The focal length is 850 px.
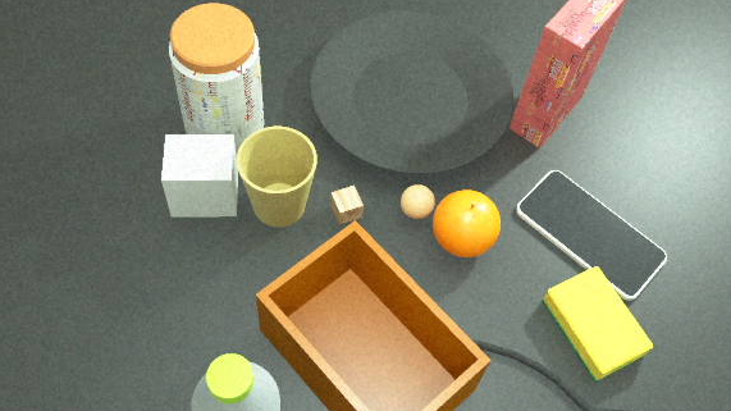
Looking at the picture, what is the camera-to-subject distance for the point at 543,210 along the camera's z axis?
862mm

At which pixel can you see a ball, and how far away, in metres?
(417, 201), 0.831 metres

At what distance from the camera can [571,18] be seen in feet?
2.570

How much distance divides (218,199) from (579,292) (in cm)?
35.2

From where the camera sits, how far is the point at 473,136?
89.7cm

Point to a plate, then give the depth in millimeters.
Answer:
(411, 91), 932 millimeters

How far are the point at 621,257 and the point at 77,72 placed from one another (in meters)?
0.601

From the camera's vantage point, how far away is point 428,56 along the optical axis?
3.143 feet

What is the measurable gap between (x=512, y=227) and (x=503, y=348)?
5.23 inches

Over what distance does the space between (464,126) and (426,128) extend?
0.040 meters

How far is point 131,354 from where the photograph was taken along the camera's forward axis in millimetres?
772

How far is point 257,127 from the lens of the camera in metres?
0.868

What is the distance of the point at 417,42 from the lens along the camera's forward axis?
961 mm

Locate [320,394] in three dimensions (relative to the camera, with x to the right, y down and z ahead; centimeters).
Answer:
(-3.9, 16.4, 74.7)

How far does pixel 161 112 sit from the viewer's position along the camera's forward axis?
0.904 metres

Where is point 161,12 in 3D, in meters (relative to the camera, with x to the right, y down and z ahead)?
(-0.232, -0.220, 0.972)

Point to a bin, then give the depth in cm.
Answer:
(370,343), 78.7 cm
